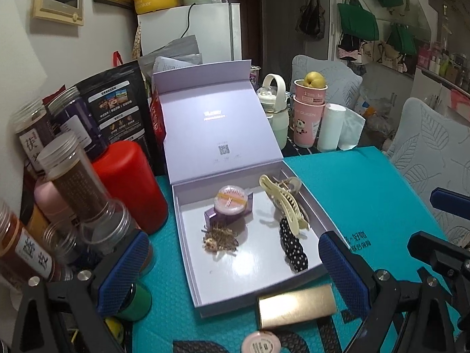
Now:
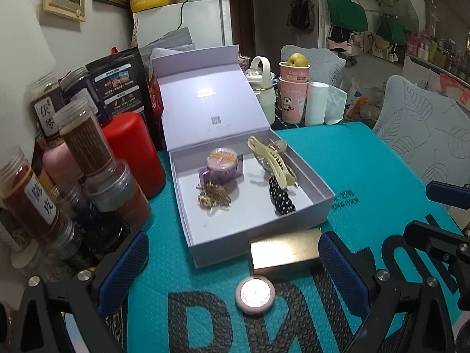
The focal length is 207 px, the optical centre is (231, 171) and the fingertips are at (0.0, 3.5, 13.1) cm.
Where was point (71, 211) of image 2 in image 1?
[68, 257]
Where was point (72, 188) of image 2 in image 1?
[67, 232]
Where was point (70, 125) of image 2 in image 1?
[58, 169]
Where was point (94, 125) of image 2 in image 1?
[85, 170]
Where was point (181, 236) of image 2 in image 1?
[185, 282]
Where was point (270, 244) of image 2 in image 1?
[278, 299]
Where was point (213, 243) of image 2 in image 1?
[221, 303]
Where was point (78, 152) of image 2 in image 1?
[69, 198]
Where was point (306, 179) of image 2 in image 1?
[318, 222]
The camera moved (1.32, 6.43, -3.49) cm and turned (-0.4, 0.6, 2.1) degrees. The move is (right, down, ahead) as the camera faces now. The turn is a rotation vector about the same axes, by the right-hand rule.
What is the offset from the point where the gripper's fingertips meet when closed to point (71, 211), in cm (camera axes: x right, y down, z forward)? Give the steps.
Same point in image 1: (68, 257)
Lens distortion: too large to triangulate
Estimated depth ≈ 22.9 cm
Right of the camera ≈ -23.3 cm
Down from the camera ≈ 5.8 cm
Offset = (right, down, depth) - fingertips = (-23.3, 5.8, 22.9) - (0.0, 3.5, 13.1) = (-23.3, 2.3, 9.8) cm
Between the fingers? no
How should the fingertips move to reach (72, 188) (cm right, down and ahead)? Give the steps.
Same point in image 1: (67, 232)
Lens distortion: too large to triangulate
Estimated depth ≈ 24.0 cm
Right of the camera ≈ -23.7 cm
Down from the camera ≈ 2.6 cm
Offset = (right, down, depth) - fingertips = (-23.7, 2.6, 24.0) - (0.0, 3.5, 13.1) = (-23.7, -0.9, 10.9) cm
Between the fingers? no
